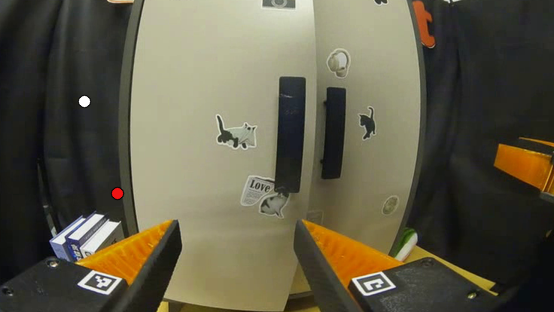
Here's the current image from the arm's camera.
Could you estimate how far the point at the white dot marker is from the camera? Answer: 52.6 cm from the camera.
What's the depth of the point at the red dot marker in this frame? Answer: 62.8 cm.
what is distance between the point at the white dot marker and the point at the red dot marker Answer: Approximately 34.0 cm.
